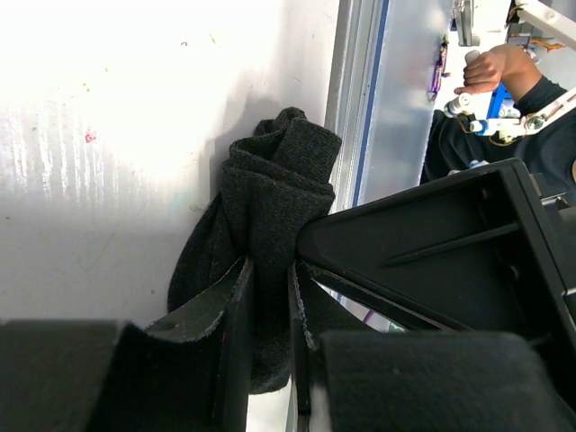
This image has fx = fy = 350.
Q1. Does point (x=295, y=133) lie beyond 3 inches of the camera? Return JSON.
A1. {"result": true}

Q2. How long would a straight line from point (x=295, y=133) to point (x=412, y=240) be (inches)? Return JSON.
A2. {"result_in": 2.4}

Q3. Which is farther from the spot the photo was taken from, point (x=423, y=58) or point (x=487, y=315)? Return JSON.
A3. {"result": "point (x=423, y=58)"}

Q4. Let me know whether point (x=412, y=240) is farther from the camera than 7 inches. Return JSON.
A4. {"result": false}

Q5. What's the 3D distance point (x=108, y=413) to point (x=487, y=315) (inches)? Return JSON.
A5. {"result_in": 5.1}

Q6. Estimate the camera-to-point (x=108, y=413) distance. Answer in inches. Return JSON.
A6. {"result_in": 1.3}

